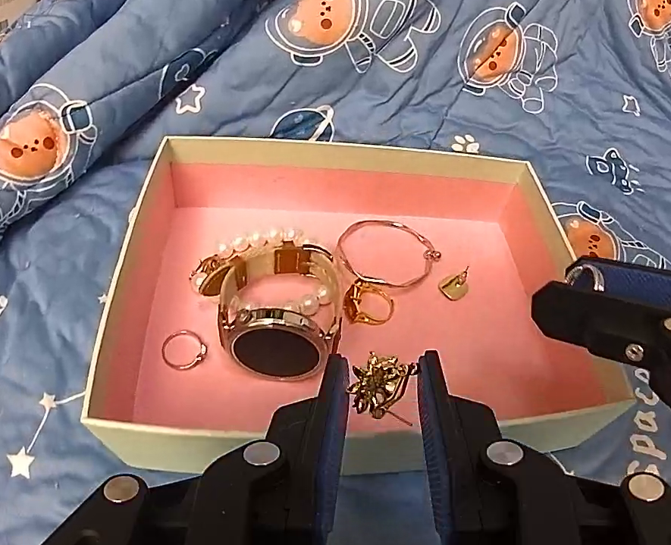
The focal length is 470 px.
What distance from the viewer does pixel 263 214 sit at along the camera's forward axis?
0.840 feet

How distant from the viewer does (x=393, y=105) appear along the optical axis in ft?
1.016

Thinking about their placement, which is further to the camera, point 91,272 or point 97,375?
point 91,272

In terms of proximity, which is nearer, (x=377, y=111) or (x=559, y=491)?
(x=559, y=491)

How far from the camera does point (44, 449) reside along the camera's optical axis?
0.152 metres

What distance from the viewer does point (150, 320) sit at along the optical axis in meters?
0.205

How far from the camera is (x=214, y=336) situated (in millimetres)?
205

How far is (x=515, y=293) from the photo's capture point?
24.1cm

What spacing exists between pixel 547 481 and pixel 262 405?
5.47 inches

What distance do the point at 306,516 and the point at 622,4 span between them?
0.460m

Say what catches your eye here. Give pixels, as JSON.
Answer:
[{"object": "gold earring", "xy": [380, 384]}]

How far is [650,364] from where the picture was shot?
95mm

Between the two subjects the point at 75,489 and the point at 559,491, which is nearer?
the point at 559,491

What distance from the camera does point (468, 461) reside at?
0.079 meters

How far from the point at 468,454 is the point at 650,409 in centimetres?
18.5

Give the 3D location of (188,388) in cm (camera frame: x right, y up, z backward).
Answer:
(-6.4, -5.0, -18.9)

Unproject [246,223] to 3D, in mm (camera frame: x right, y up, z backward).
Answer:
(-49, 26, -250)

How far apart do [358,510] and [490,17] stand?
329mm
